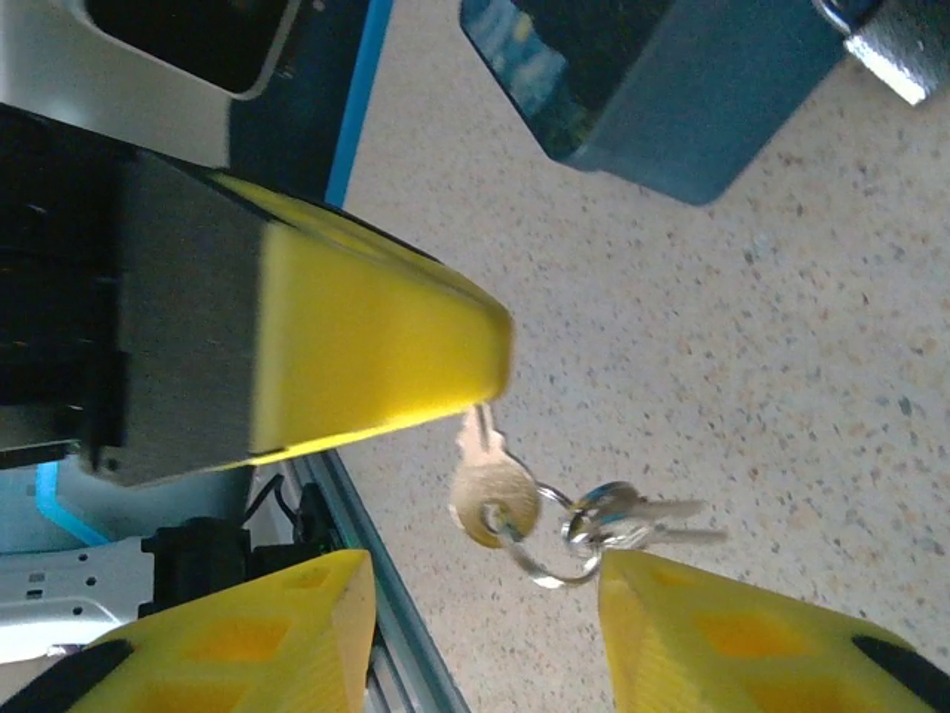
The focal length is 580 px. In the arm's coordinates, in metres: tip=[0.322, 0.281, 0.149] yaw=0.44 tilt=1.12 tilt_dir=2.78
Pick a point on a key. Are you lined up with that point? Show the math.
Key: pixel (490, 498)
Where the gripper would land if it went straight down: (872, 541)
Offset right in the image ≈ 0.000 m
Offset up in the image ≈ 0.012 m
Image right, in the arm's axes = (cos(yaw), sin(yaw)) = (cos(0.44), sin(0.44)) = (0.905, 0.426)
Image up, in the arm's axes = (-sin(yaw), cos(yaw)) = (-0.426, 0.905)
Move = offset right × image right + offset up × image up = 0.000 × (0.905, 0.426) + 0.012 × (-0.426, 0.905) = (-0.005, 0.011) m
Goal = tip + move = (0.322, 0.281) + (-0.005, 0.011) = (0.317, 0.292) m
Length of the move = √((-0.005)² + 0.011²) = 0.012 m
Lined up (within 0.02 m)? 0.012 < 0.02, so yes
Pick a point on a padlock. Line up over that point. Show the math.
Padlock: pixel (895, 49)
Where the gripper would land if it went straight down: (872, 541)
Offset right in the image ≈ 0.036 m
Offset up in the image ≈ 0.132 m
Image right, in the arm's axes = (cos(yaw), sin(yaw)) = (cos(0.44), sin(0.44)) = (0.905, 0.426)
Image up, in the arm's axes = (-sin(yaw), cos(yaw)) = (-0.426, 0.905)
Move = offset right × image right + offset up × image up = 0.036 × (0.905, 0.426) + 0.132 × (-0.426, 0.905) = (-0.024, 0.135) m
Goal = tip + move = (0.322, 0.281) + (-0.024, 0.135) = (0.298, 0.416) m
Length of the move = √((-0.024)² + 0.135²) = 0.137 m
Lined up before the move (within 0.02 m)? 0.137 ≥ 0.02, so no
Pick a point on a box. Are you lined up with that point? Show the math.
Box: pixel (653, 89)
Where the gripper would land if it went straight down: (872, 541)
Offset right in the image ≈ -0.011 m
Offset up in the image ≈ 0.131 m
Image right, in the arm's axes = (cos(yaw), sin(yaw)) = (cos(0.44), sin(0.44)) = (0.905, 0.426)
Image up, in the arm's axes = (-sin(yaw), cos(yaw)) = (-0.426, 0.905)
Move = offset right × image right + offset up × image up = -0.011 × (0.905, 0.426) + 0.131 × (-0.426, 0.905) = (-0.066, 0.114) m
Goal = tip + move = (0.322, 0.281) + (-0.066, 0.114) = (0.256, 0.395) m
Length of the move = √((-0.066)² + 0.114²) = 0.132 m
Lined up (within 0.02 m)? 0.132 ≥ 0.02, so no
